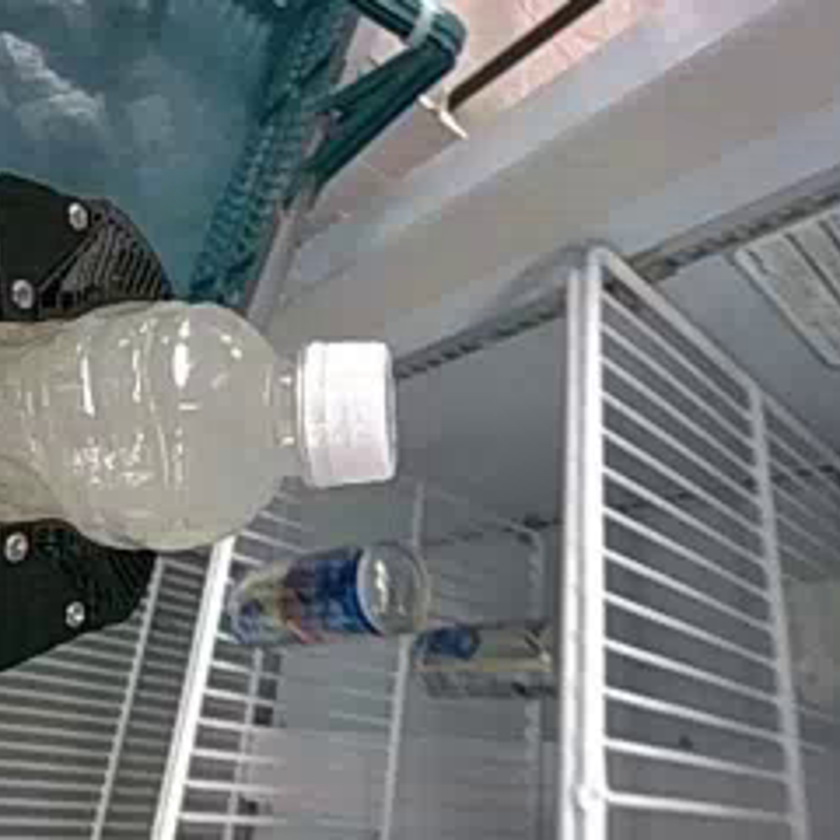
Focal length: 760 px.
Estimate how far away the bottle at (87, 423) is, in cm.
14.4
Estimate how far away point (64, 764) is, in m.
0.762
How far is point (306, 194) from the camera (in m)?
0.349
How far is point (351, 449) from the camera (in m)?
0.157
